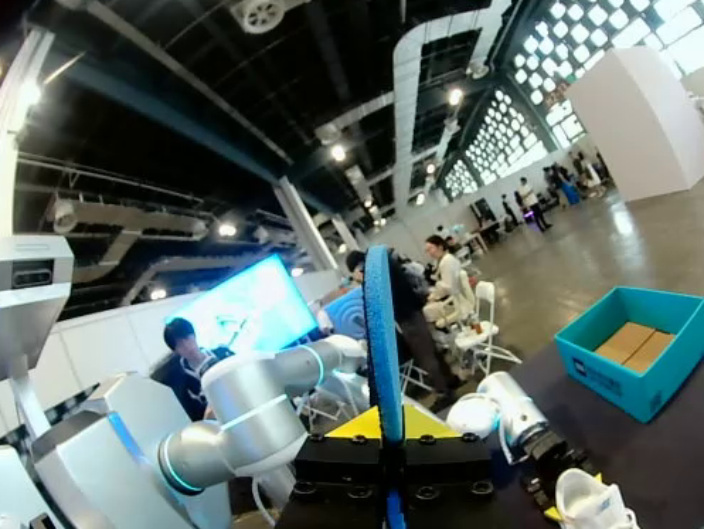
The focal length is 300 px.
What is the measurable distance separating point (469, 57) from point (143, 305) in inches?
290.80

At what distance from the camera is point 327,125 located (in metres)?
5.66

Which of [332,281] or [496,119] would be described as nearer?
[332,281]

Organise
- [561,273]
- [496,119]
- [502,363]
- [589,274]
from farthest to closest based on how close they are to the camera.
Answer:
[496,119]
[561,273]
[589,274]
[502,363]

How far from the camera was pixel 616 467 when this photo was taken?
0.29 metres

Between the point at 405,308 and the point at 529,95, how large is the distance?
22.902 feet

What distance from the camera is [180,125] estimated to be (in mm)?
3403

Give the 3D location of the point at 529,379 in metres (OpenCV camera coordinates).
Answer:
(0.565, 0.364, 0.786)

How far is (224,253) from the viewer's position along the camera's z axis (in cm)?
641.8

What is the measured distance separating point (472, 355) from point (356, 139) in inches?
214.97

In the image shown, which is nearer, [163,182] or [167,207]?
[163,182]

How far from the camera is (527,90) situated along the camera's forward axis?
18.716ft

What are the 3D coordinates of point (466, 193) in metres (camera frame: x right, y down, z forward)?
(2.901, -1.893, 7.182)

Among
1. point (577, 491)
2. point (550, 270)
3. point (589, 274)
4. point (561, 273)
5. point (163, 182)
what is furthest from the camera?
point (163, 182)

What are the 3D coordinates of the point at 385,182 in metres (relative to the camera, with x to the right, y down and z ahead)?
(0.829, -2.127, 7.473)

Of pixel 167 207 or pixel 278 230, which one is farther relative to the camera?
pixel 278 230

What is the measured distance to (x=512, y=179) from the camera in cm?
684.6

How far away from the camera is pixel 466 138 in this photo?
745.6 cm

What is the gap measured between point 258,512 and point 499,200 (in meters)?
8.00

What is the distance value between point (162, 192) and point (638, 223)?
7710 mm

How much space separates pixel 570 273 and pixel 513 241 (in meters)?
3.34

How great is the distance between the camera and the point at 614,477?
0.907ft

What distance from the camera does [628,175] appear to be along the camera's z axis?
3.41m
